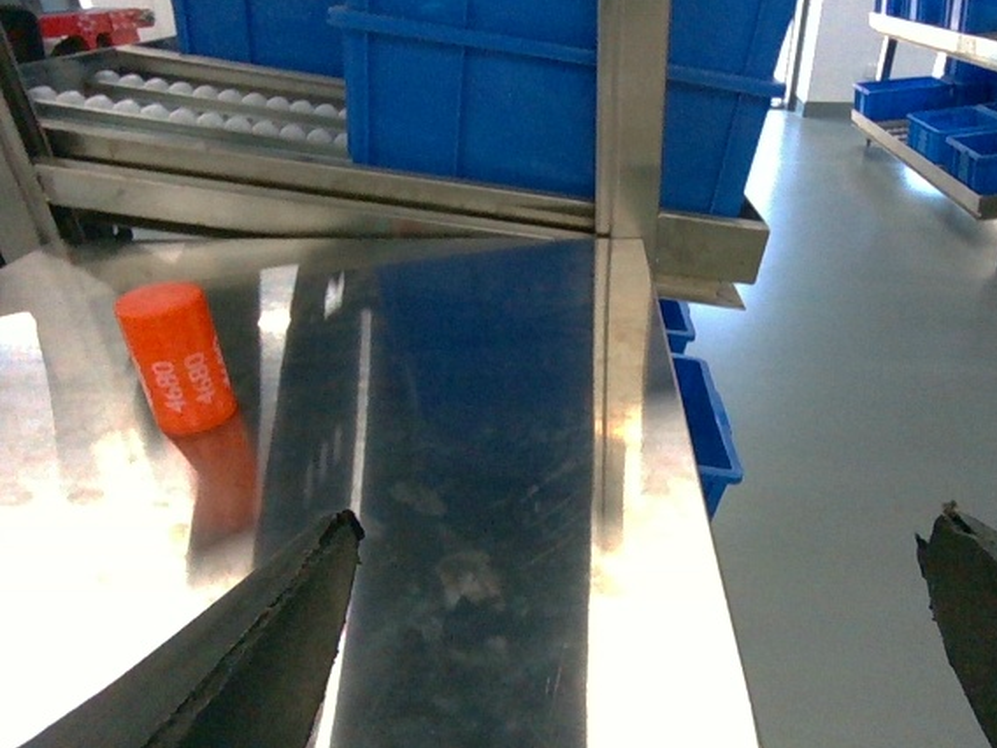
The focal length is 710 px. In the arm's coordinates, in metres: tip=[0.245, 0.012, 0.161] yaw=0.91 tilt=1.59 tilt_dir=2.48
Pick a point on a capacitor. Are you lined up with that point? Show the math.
Capacitor: pixel (176, 357)
Spot straight below the gripper: below the image
Offset right in the image ≈ -0.243 m
Offset up in the image ≈ 0.281 m
Image right, in the arm's axes = (cos(yaw), sin(yaw)) = (cos(0.91), sin(0.91)) = (0.614, 0.790)
Image up, in the arm's axes = (-sin(yaw), cos(yaw)) = (-0.790, 0.614)
Move = offset right · image right + offset up · image up = -0.243 · (0.614, 0.790) + 0.281 · (-0.790, 0.614) = (-0.371, -0.019) m
New position = tip + move = (0.245, 0.012) + (-0.371, -0.019) = (-0.126, -0.007) m
Distance to move = √((-0.371)² + (-0.019)²) = 0.371 m
Lined up (within 0.02 m)? 0.371 ≥ 0.02, so no
